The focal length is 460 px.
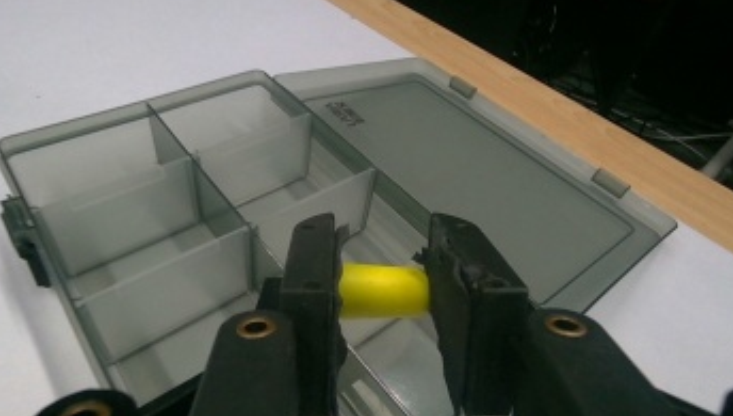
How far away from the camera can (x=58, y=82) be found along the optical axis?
28.8 cm

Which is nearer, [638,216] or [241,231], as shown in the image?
[241,231]

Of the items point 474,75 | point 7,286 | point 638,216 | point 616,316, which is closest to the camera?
point 7,286

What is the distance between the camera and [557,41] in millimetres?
1749

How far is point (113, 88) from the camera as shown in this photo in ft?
0.959

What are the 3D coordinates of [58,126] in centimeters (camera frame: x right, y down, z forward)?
(-13.5, -3.6, 19.6)

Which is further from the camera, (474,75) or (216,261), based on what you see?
(474,75)

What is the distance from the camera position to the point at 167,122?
223mm

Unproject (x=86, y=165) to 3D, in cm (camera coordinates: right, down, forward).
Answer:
(-13.1, -2.0, 21.0)

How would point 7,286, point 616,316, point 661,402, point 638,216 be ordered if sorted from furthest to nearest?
point 638,216, point 616,316, point 7,286, point 661,402

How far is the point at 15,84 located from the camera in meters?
0.281

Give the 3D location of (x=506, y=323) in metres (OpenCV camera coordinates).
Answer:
(0.022, 0.018, 0.073)

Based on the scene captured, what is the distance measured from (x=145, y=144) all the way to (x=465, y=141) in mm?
185

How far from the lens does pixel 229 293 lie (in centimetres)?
19.0

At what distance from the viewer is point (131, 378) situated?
0.165 metres

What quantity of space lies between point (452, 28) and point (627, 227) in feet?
4.557

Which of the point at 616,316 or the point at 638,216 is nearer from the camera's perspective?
the point at 616,316

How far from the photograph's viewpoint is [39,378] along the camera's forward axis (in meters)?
0.161

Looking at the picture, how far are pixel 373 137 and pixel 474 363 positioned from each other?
0.681 feet

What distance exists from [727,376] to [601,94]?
4.913ft

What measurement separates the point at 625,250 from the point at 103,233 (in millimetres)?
249

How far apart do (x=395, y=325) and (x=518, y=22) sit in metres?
1.392

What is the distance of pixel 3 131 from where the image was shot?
0.250 metres
